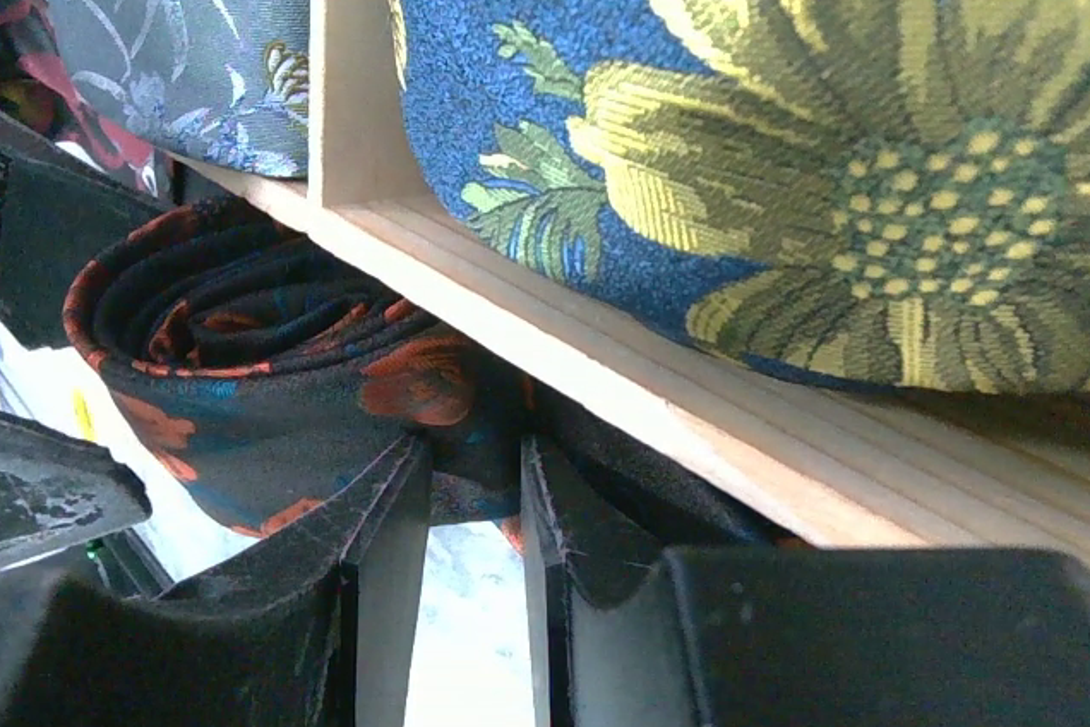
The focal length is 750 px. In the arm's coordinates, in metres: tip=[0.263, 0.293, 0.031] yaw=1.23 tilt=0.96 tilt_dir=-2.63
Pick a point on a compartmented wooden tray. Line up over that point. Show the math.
Compartmented wooden tray: pixel (1080, 477)
Where the gripper would land: (476, 448)
Offset right in the picture ≈ 0.095 m
Offset up in the picture ≈ 0.028 m, after correcting for the viewing angle (in raw pixels, the point is below the landing spot)
Picture right, in the arm's axes = (cos(yaw), sin(yaw)) = (cos(1.23), sin(1.23)) = (0.334, 0.942)
Picture up, in the arm's axes = (-sin(yaw), cos(yaw)) = (-0.942, 0.334)
Move = offset right * picture right + offset up * picture up = 0.095 * (0.334, 0.942) + 0.028 * (-0.942, 0.334) = (0.005, 0.099) m
New position = tip + move = (0.263, 0.293) + (0.005, 0.099) = (0.268, 0.392) m
Length of the move = sqrt(0.005^2 + 0.099^2) = 0.099 m
Lined up before moving (within 0.02 m)? 0.099 >= 0.02, so no
